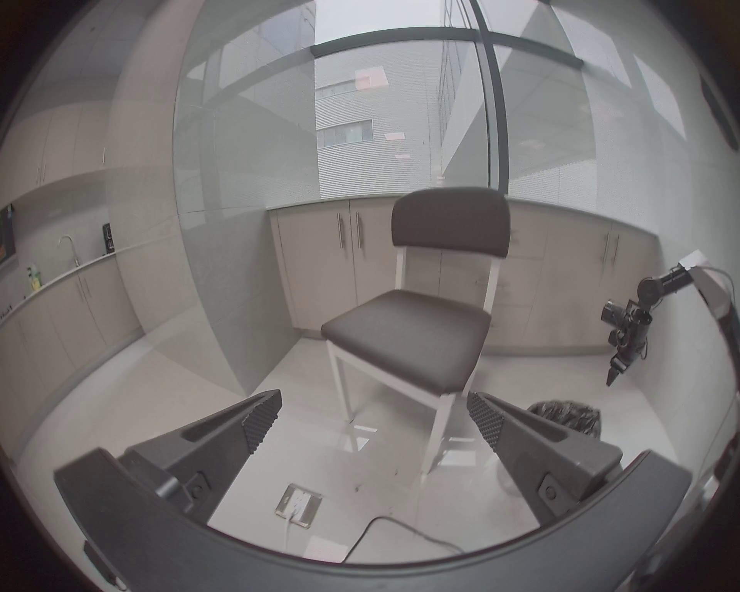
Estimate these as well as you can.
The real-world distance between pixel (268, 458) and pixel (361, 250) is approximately 892 mm.
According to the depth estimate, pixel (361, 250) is 847 mm from the camera.
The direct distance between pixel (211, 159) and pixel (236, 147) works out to 144 mm.
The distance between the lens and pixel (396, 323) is 503 mm.
